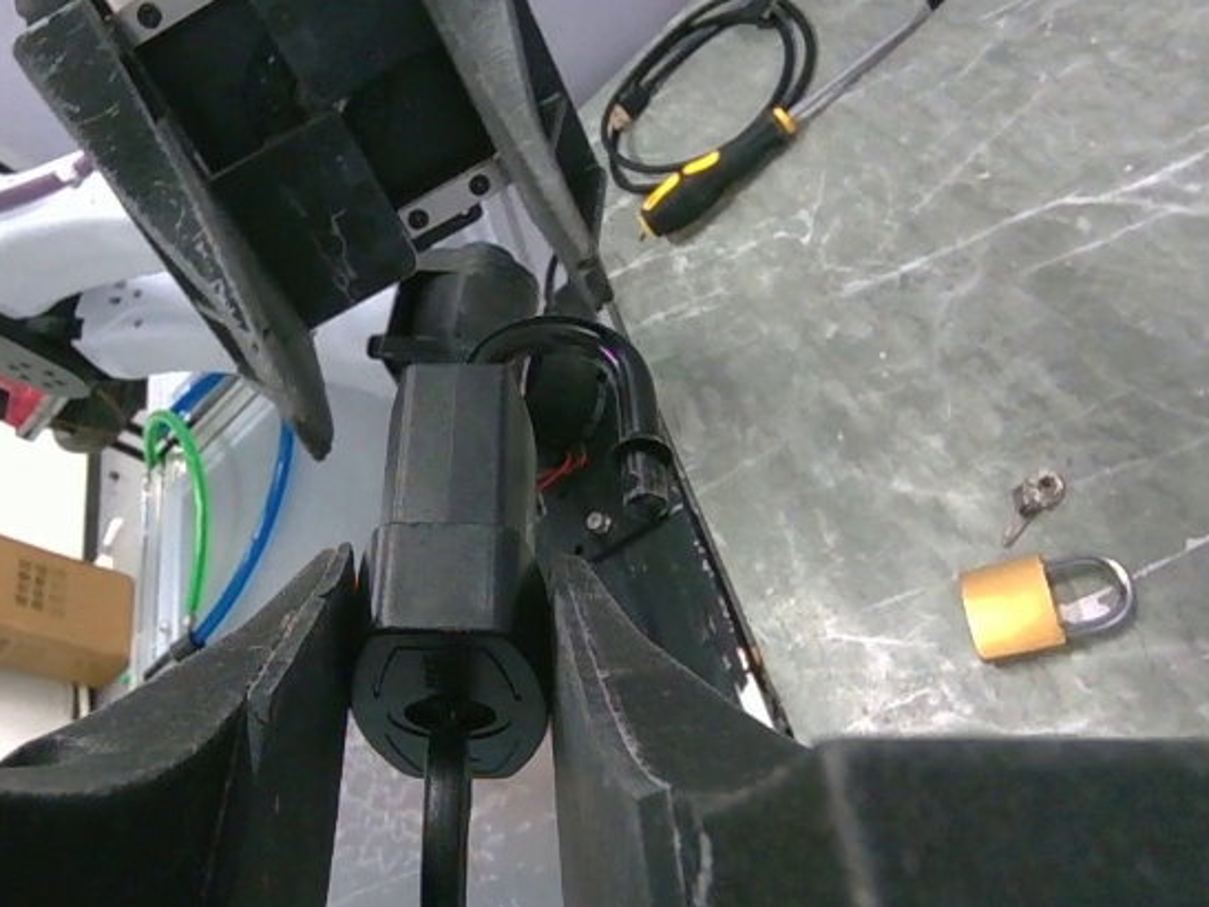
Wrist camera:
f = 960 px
<question>If a robot cleared objects in order of distance from the camera, nearest first, would the screwdriver located at (x=697, y=186) be cleared before the key located at (x=1042, y=492)?</question>
<answer>no</answer>
<question>Moving your eyes upward from the bottom of the picture, which do you hit first: the key located at (x=1042, y=492) or the screwdriver located at (x=697, y=186)?</question>
<answer>the key</answer>
<question>If this photo were printed as a transparency, would the key located at (x=1042, y=492) appear on the left or right when viewed face-up?</question>
<answer>right</answer>
<question>For someone standing behind the camera and looking the same way, is the padlock located at (x=1015, y=624) to their left or right?</question>
<answer>right</answer>
<question>If this image were mirrored left-to-right, would the screwdriver located at (x=697, y=186) then be to the left or right of the padlock located at (x=1015, y=624)?</question>
<answer>right</answer>
<question>If something were placed exactly halfway between the key located at (x=1042, y=492) and the screwdriver located at (x=697, y=186), would it appear to the right of the key located at (x=1042, y=492)?</question>
<answer>no</answer>
